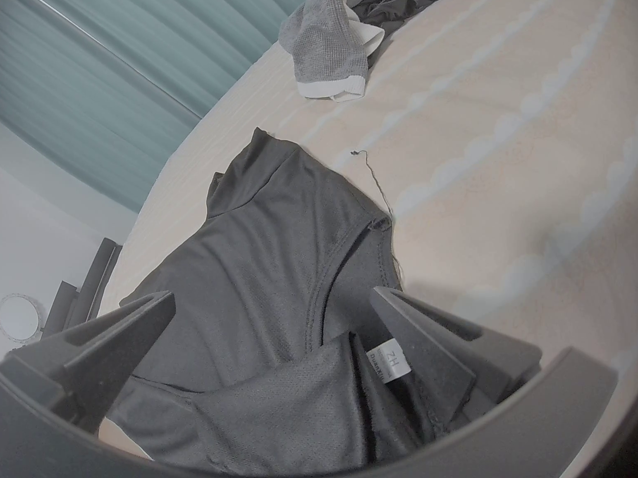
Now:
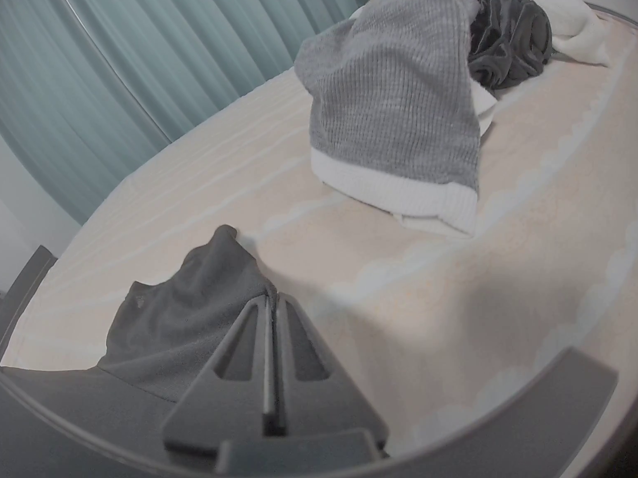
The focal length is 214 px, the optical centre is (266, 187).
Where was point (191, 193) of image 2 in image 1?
[235, 134]
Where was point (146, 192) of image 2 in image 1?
[198, 152]
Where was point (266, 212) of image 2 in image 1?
[279, 121]
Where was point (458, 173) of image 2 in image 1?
[353, 71]
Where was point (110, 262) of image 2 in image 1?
[186, 196]
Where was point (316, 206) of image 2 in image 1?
[302, 108]
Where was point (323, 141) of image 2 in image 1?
[299, 76]
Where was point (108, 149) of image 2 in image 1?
[147, 139]
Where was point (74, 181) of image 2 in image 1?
[122, 175]
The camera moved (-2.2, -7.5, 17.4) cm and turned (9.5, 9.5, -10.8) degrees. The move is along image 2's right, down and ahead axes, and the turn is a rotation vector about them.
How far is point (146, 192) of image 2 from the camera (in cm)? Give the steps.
In image 1: (198, 152)
Lens distortion: too large to triangulate
Depth ≈ 55.7 cm
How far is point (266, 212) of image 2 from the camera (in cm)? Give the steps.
In image 1: (279, 121)
Lens distortion: small
With the camera's turn undone = (279, 121) rotated by (-9.5, -9.5, 10.8) degrees = (252, 158)
Shift in y = 158 − 212 = -54 px
Pixels from centre = 158 − 187 = -29 px
Depth = (focal length × move down − pixels from centre × move ahead) ÷ shift = (214 × (-7.5) − (-29) × 17.4) ÷ (-54) = (-1605 − (-504.6)) ÷ (-54) = -1100.4 ÷ (-54) = 20.4 cm
